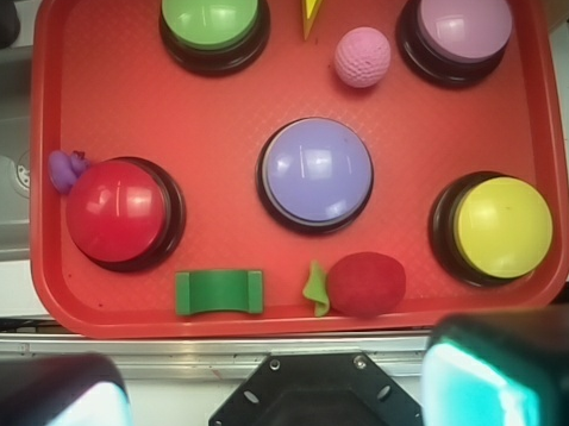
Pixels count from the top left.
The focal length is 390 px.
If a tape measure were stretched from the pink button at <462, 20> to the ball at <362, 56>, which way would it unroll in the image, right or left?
Left
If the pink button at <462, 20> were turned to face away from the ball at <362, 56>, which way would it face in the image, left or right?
Right
